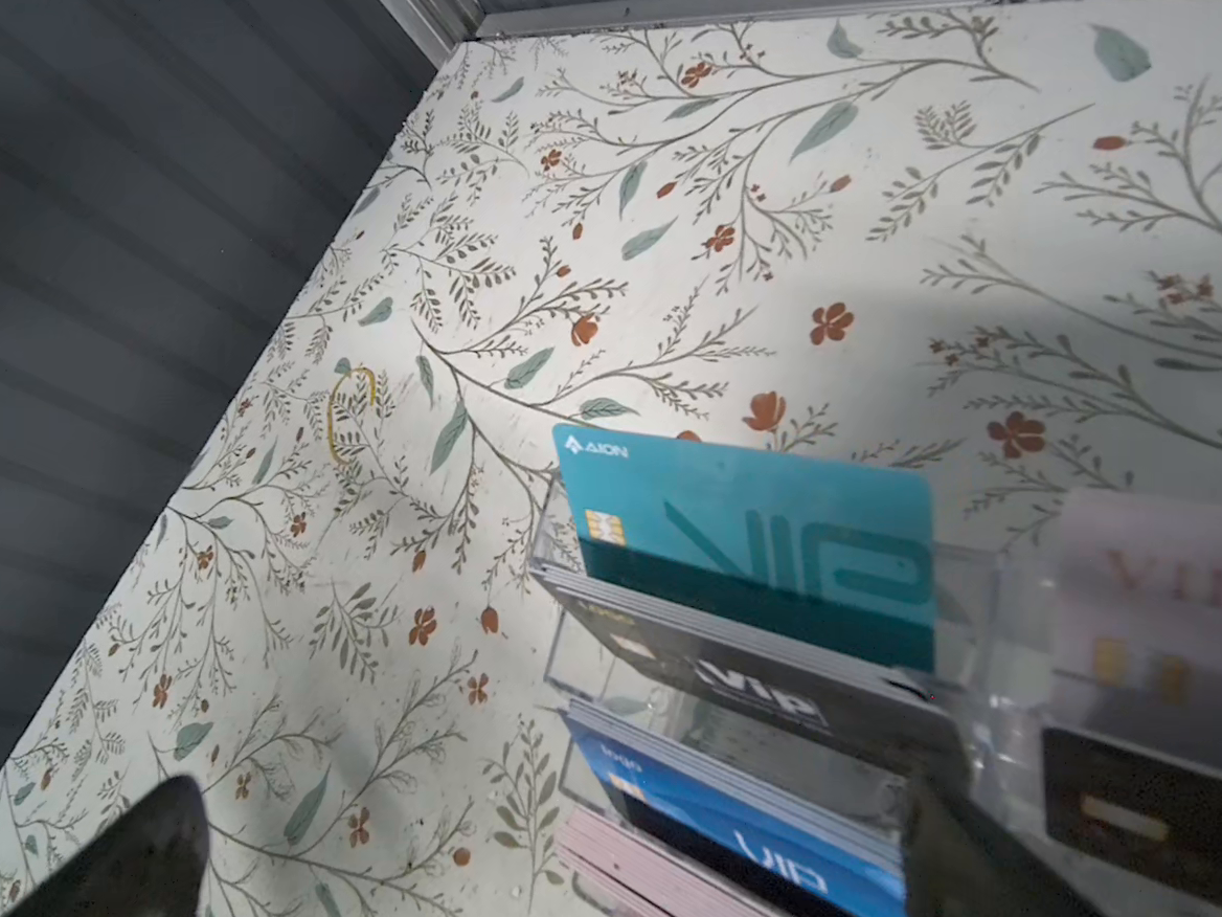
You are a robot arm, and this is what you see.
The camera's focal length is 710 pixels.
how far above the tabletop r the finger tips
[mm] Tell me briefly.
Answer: The tips are 146 mm up.
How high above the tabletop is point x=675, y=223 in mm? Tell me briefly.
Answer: Its height is 0 mm.
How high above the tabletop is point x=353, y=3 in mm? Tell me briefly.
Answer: Its height is 58 mm.
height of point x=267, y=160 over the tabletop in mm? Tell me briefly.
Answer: Its height is 49 mm.
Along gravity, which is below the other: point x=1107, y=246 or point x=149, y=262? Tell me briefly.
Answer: It's point x=1107, y=246.
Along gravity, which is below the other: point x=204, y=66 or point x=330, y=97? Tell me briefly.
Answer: It's point x=330, y=97.
